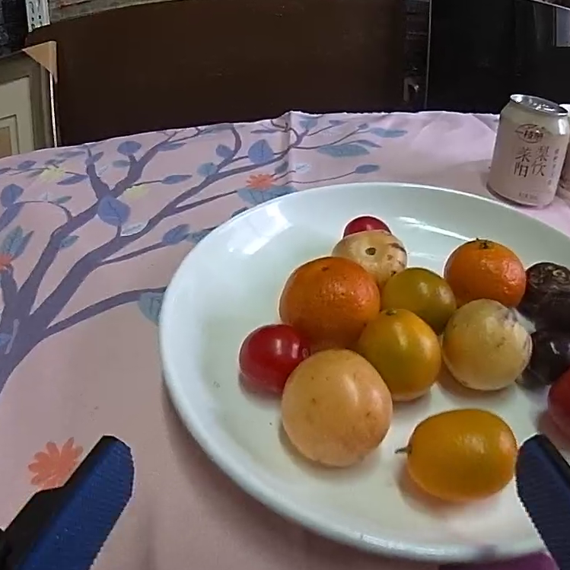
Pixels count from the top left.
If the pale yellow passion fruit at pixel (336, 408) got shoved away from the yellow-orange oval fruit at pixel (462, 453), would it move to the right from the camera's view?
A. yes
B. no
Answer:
B
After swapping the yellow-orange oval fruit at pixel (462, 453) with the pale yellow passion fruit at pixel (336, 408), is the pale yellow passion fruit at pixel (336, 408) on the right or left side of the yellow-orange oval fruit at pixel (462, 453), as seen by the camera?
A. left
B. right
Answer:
B
